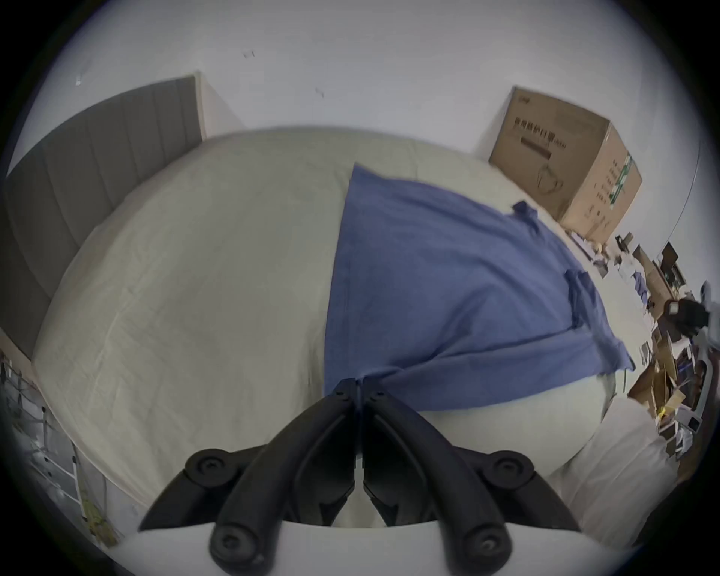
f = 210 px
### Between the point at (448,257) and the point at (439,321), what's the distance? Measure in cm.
I get 10.4cm.

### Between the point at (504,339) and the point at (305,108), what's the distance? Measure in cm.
I get 108.6cm.

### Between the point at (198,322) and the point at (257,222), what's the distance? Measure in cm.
I get 16.3cm.

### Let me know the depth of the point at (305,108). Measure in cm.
About 71.0cm from the camera.

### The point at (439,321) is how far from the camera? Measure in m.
Maybe 0.205m.

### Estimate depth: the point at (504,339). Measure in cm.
The camera is 20.1cm from the point at (504,339).

